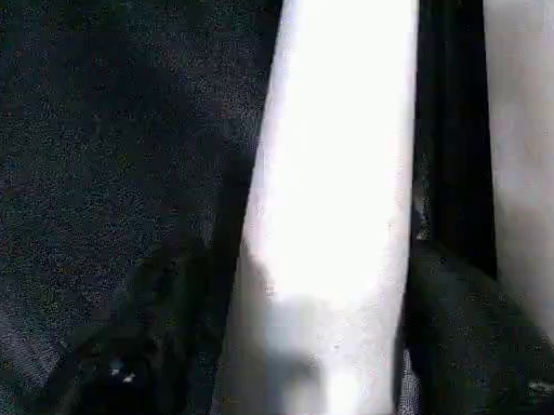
The surface at x=361, y=169 lies at roughly 3.7 in from the camera.
Out of the surface at x=129, y=264 and the white leg at x=335, y=179, the one further from the camera is the surface at x=129, y=264.
The camera is separated from the surface at x=275, y=410 by 3.1 in.
The camera sees the surface at x=11, y=293 at a depth of 4.8 in.
As far as I can tell, the surface at x=379, y=106 is 3.9 in from the camera.
Looking at the surface at x=84, y=232 and the surface at x=342, y=241, the camera sits closer to the surface at x=342, y=241.
